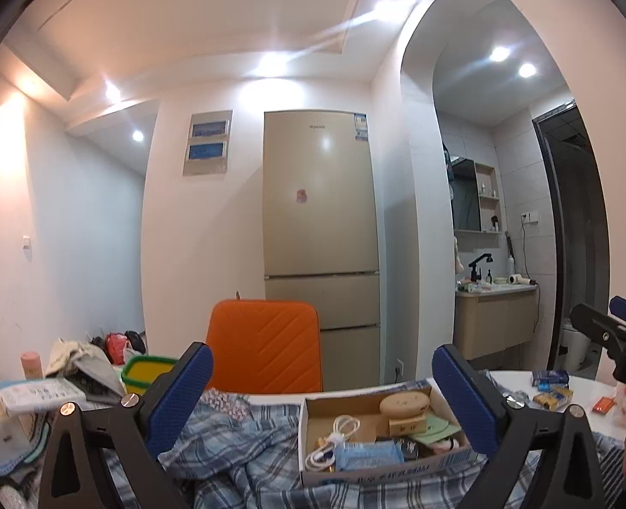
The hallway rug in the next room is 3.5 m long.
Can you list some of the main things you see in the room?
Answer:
Refrigerator, chair, open cardboard box, plaid cloth, sink, wall panels
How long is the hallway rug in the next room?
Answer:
3.5 m
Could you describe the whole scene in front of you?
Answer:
I'm looking across a cluttered table with a plaid cloth and an open cardboard box of small items, with an orange chair behind it. A tall beige refrigerator stands against the far wall, and an arched opening on the right leads to a washing area with a sink. Bright ceiling lights shine over the white walls.
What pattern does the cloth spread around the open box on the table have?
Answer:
It has a plaid pattern of crossing stripes.
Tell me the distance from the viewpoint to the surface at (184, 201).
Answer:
157.8 centimetres
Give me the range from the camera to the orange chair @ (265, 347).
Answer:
68.9 centimetres
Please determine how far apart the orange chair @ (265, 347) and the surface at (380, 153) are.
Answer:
155.1 centimetres
